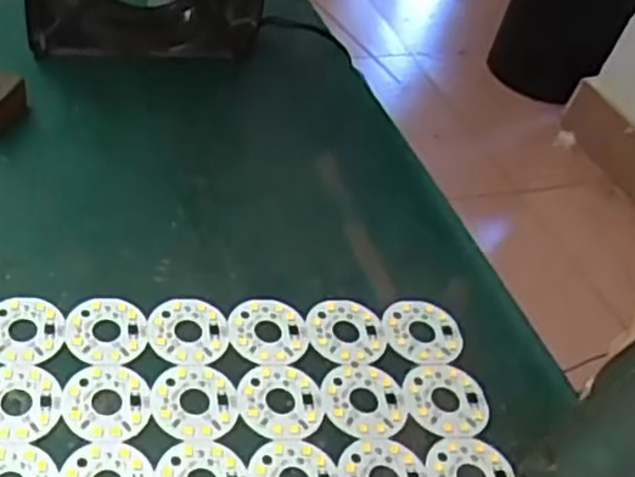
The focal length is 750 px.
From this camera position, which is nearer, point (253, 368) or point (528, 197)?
point (253, 368)

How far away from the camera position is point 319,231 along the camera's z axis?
0.331 meters

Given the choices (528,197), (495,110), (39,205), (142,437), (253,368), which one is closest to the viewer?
(142,437)

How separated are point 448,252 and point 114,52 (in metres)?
0.201

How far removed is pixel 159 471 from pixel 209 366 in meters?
0.046

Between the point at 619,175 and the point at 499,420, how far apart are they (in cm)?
156.7

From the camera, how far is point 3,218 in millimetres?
299

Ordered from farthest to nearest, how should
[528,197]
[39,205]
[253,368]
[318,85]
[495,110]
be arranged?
1. [495,110]
2. [528,197]
3. [318,85]
4. [39,205]
5. [253,368]

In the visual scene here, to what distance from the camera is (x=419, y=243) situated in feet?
1.114

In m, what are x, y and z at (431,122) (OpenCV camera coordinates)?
(0.242, -0.256, 1.780)

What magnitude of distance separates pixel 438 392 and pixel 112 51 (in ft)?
0.798

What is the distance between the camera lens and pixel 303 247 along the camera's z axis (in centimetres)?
32.3

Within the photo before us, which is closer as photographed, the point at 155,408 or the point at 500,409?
the point at 155,408

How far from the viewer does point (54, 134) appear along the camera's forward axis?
0.345m

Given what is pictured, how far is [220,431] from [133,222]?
103 millimetres

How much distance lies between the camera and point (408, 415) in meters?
0.278

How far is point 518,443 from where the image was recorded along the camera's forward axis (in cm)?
28.2

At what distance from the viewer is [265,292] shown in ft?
0.991

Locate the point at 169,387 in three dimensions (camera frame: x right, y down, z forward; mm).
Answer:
(-53, 53, 261)

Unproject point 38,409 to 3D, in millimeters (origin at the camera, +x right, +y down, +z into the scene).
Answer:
(-95, 58, 242)

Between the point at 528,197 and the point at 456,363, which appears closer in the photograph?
the point at 456,363

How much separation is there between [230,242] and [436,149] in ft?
4.667

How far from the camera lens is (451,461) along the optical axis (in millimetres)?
269
